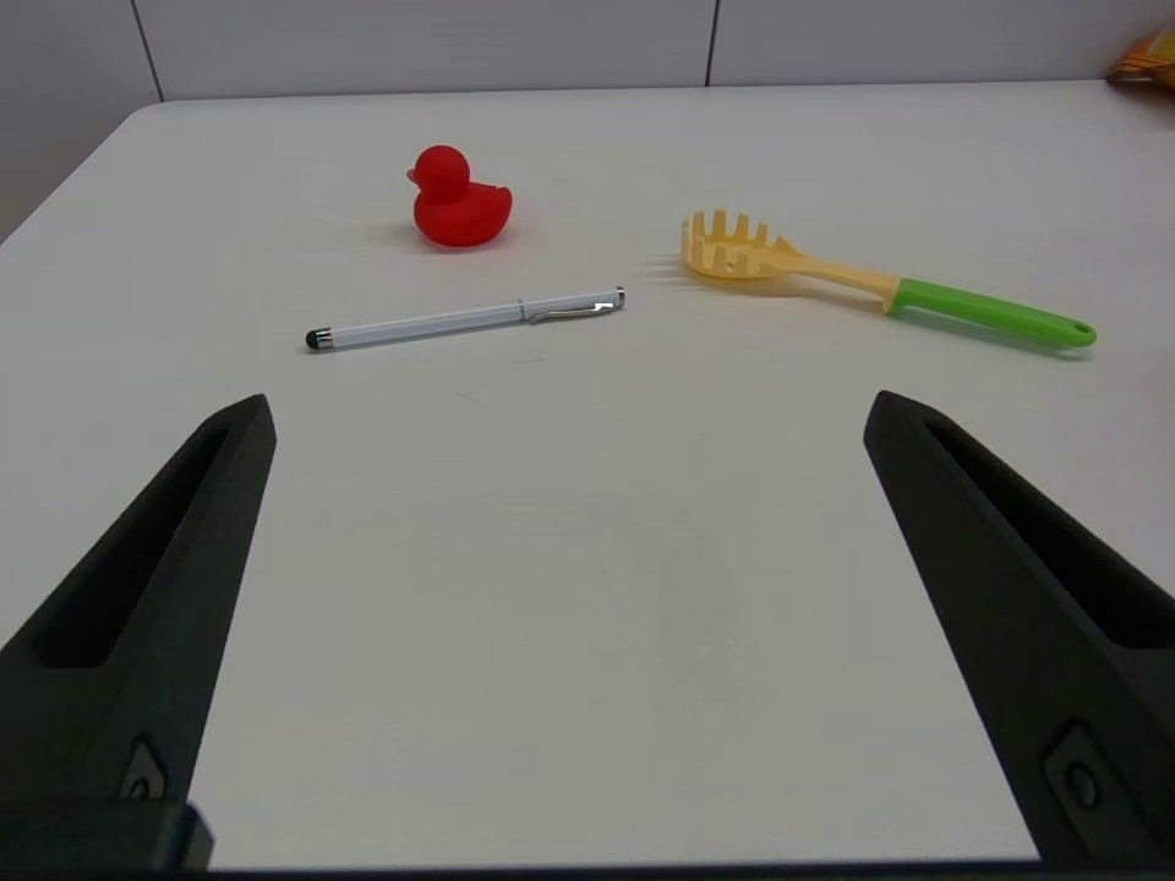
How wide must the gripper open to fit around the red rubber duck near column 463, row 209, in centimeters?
About 3.5 cm

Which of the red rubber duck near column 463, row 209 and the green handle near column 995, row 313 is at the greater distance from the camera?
The red rubber duck

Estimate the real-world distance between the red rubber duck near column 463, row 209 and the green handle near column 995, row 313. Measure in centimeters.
About 24.2 cm

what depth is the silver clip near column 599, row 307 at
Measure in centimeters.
About 35.2 cm

